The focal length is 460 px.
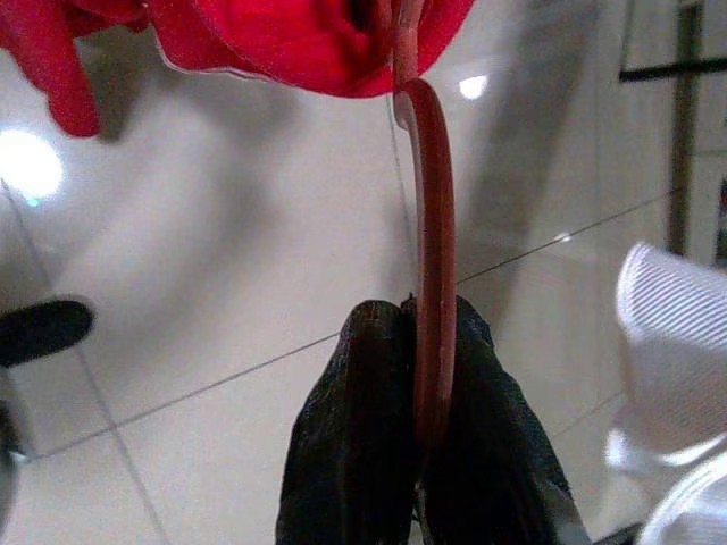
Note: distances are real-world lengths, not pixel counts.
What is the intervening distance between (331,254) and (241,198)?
171mm

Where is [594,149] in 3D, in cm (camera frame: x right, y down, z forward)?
(50.2, -25.8, 98.2)

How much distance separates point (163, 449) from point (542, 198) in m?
0.827

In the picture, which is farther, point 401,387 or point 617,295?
point 617,295

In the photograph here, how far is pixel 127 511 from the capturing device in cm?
65.5

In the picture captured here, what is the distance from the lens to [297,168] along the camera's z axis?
686 millimetres

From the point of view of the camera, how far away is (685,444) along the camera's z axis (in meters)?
0.225

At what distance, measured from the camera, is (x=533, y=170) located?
0.920 m

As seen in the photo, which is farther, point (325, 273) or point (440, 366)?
point (325, 273)

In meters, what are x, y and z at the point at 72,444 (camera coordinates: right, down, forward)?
(-0.386, 0.234, 0.603)

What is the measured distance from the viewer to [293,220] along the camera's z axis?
0.700 meters

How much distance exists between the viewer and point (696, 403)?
0.228 meters

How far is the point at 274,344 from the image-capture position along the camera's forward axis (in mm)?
721

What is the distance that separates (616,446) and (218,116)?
0.578m

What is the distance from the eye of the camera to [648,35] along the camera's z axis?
99.0 centimetres

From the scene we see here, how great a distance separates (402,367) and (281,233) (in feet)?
2.101

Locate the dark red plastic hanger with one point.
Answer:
(426, 250)

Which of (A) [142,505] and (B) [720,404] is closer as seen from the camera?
(B) [720,404]
